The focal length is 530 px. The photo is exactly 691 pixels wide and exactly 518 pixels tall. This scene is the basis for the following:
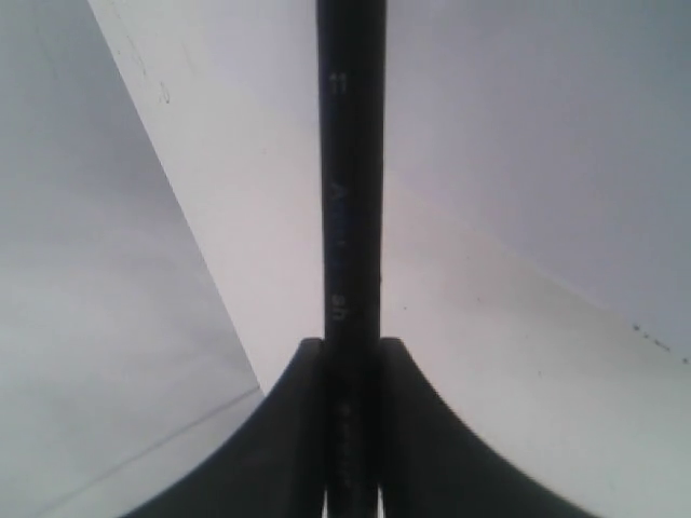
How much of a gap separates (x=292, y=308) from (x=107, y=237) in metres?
0.147

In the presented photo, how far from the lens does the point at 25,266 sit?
0.294 metres

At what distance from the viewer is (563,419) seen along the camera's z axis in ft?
0.441

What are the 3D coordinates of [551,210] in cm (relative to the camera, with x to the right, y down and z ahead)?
(4.6, -0.5, 11.8)

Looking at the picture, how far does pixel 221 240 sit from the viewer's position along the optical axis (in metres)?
0.265

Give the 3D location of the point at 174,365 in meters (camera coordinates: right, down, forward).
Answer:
(-0.101, 0.078, 0.320)

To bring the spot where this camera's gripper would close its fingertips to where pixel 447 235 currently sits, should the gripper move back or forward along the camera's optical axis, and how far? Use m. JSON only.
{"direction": "forward", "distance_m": 0.024}

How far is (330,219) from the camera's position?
0.095 meters

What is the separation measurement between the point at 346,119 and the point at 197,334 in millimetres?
268

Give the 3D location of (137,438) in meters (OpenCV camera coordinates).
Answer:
(-0.117, 0.115, 0.304)

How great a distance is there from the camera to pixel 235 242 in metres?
0.252

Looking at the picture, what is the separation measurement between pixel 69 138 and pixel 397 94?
0.796ft

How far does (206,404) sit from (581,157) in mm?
276

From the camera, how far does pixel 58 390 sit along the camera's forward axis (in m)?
0.294

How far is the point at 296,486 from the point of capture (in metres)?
0.066

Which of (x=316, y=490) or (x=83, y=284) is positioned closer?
(x=316, y=490)

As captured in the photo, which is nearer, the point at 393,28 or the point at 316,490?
the point at 316,490

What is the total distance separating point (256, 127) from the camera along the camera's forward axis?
20.3cm

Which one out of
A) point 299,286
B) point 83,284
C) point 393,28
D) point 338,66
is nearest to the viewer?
point 338,66

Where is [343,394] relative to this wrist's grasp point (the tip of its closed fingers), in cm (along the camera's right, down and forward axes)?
(-0.2, -0.2, -2.0)

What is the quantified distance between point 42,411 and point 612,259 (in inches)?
11.62

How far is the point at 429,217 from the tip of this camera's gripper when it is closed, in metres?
0.051

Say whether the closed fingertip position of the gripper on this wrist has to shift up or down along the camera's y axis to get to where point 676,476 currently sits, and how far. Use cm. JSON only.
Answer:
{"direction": "down", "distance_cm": 2.0}

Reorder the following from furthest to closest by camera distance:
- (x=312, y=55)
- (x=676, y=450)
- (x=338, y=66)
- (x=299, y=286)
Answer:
(x=299, y=286) → (x=312, y=55) → (x=676, y=450) → (x=338, y=66)

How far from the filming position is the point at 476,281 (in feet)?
0.463

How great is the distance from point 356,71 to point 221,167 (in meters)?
0.162

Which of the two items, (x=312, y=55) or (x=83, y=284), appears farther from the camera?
(x=83, y=284)
